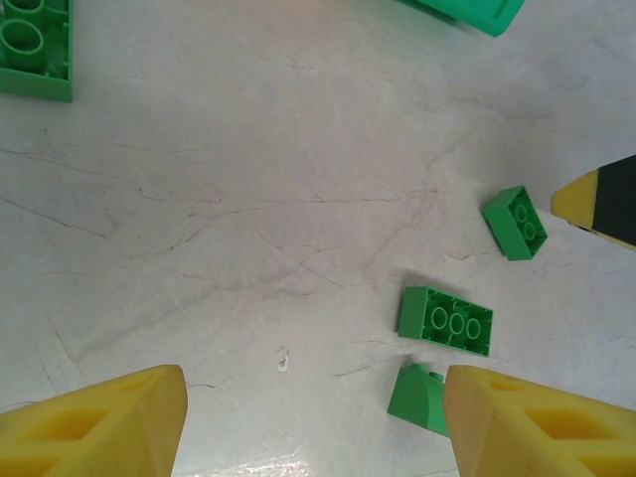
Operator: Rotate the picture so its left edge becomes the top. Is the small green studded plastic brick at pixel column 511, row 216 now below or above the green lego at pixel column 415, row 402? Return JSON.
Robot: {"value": "below"}
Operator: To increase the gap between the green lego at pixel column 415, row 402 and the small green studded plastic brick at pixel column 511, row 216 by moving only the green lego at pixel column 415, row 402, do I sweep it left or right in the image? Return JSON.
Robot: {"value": "left"}
